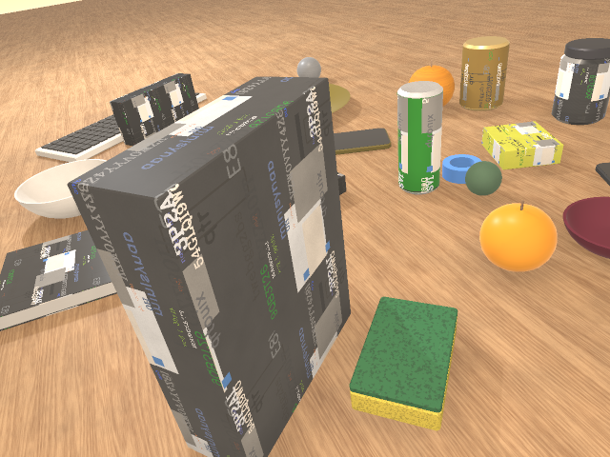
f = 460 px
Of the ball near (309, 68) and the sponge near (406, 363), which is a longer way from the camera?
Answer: ball
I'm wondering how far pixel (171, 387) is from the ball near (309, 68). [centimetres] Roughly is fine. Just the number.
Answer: 89
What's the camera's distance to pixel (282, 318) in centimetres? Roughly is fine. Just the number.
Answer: 31
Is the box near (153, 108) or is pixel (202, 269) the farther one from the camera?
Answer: box near (153, 108)
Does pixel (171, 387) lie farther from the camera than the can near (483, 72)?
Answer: No.
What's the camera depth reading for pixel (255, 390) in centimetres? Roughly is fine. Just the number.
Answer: 29
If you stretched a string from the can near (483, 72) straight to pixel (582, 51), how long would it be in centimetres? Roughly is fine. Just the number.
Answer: 15
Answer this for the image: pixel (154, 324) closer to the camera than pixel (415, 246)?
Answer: Yes.
